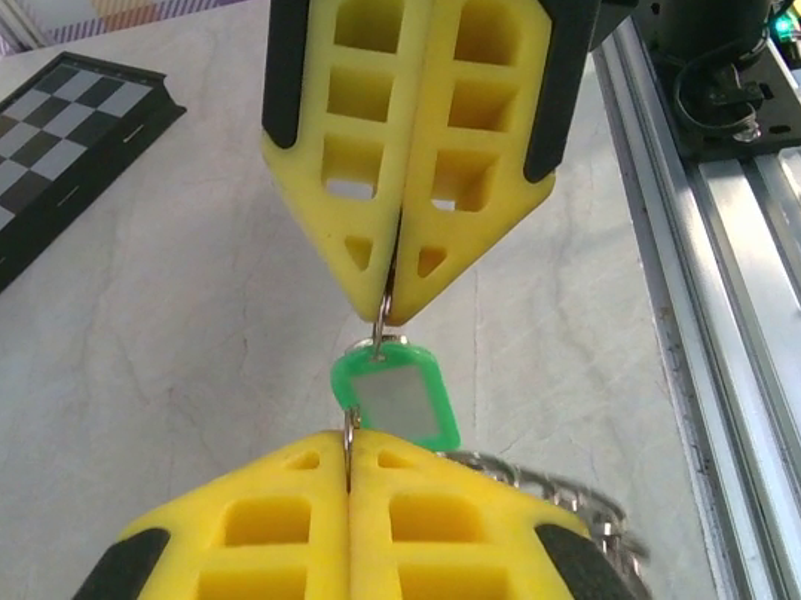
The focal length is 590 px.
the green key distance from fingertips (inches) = 1
